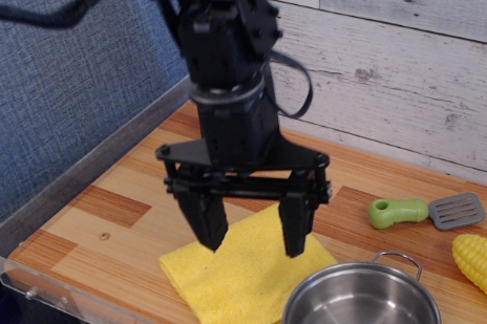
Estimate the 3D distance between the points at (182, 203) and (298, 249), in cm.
7.4
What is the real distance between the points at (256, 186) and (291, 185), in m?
0.02
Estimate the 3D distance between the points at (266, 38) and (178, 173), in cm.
9.9
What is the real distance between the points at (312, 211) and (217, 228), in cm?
6.4
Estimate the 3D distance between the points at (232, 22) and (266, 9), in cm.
2.3
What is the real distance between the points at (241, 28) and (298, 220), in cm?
10.9
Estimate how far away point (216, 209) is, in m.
0.40
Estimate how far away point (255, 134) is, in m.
0.34
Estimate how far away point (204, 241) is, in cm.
39.7
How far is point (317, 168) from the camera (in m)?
0.35
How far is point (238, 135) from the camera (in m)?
0.34
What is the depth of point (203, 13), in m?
0.31
